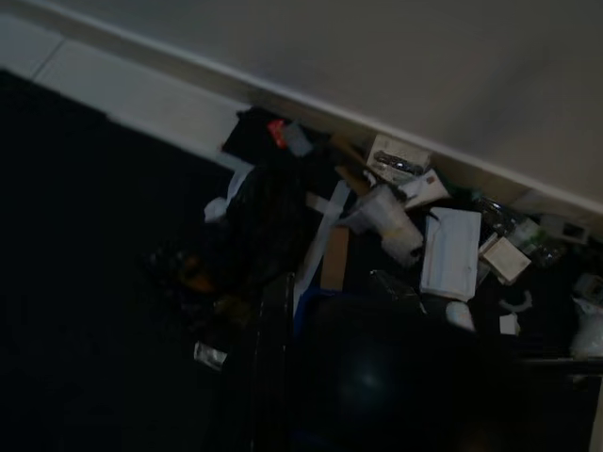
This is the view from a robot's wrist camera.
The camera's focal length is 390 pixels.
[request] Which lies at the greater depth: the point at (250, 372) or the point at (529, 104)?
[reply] point at (529, 104)
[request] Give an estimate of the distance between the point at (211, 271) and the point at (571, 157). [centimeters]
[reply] 62.1
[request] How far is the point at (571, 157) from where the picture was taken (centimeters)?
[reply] 60.6
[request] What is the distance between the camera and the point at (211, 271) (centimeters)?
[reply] 67.2
